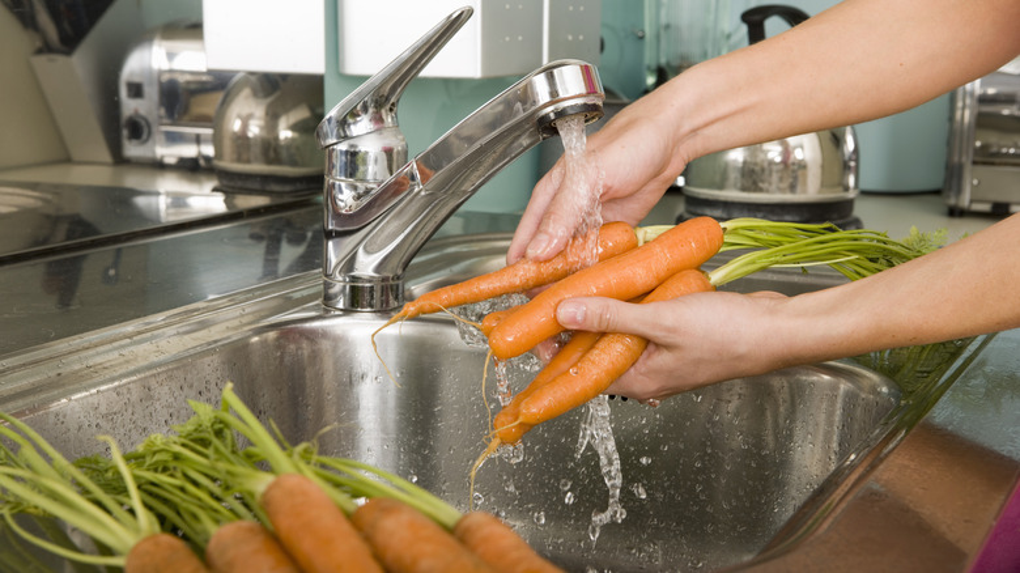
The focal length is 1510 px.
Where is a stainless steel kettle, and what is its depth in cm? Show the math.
Location: (270, 132)
Endpoints: (255, 190), (284, 75)
Apparent size = √((284 - 255)² + (190 - 75)²) = 119 px
Real size ≈ 17.5 cm
Depth = focal length · real size / apparent size = 1510 · 17.5 / 119 = 222.1 cm
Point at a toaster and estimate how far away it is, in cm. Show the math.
Location: (170, 98)
Endpoints: (166, 164), (174, 22)
Apparent size = √((174 - 166)² + (164 - 22)²) = 142 px
Real size ≈ 19.5 cm
Depth = focal length · real size / apparent size = 1510 · 19.5 / 142 = 207.4 cm
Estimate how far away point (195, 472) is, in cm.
117.7
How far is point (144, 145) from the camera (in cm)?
205.4
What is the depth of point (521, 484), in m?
1.72
